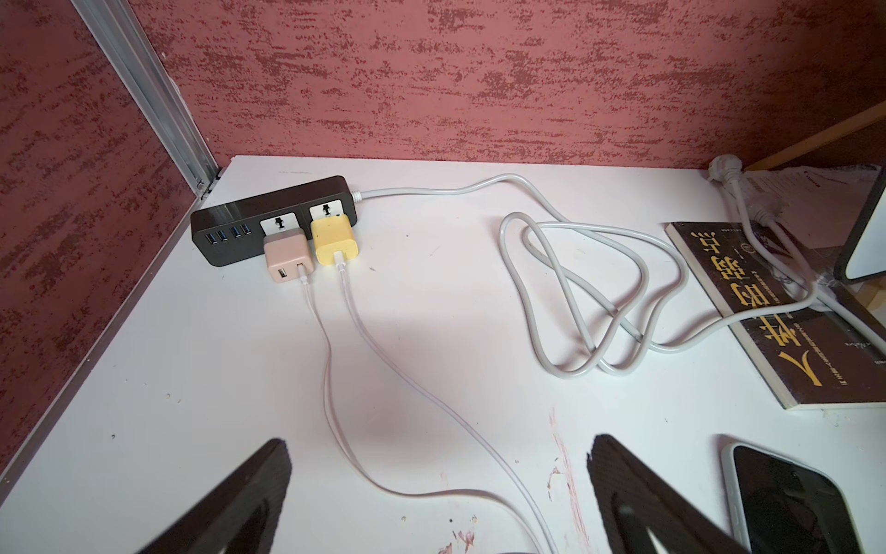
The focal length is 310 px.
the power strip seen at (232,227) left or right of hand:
left
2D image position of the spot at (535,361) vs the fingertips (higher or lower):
higher
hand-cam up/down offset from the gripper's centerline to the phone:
down 14.5cm
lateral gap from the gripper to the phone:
right 24.2cm
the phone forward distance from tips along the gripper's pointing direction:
6.0cm
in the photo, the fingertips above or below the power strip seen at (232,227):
below
